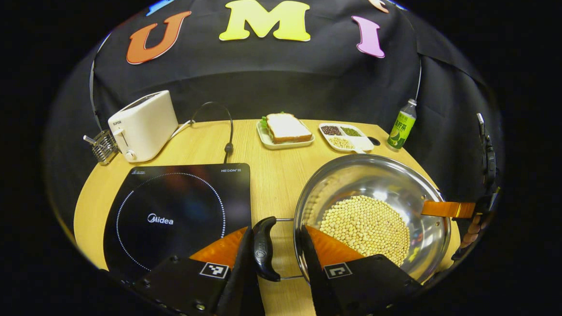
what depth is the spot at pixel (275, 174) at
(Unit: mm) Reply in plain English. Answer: The distance from the camera to the spot at pixel (275, 174) is 298 mm.
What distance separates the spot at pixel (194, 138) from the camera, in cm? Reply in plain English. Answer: From where the picture was taken, the spot at pixel (194, 138) is about 39 cm away.
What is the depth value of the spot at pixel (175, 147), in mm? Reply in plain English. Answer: In this image, the depth of the spot at pixel (175, 147) is roughly 351 mm.
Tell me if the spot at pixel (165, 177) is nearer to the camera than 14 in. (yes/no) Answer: Yes.
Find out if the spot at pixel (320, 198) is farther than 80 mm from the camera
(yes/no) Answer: Yes.
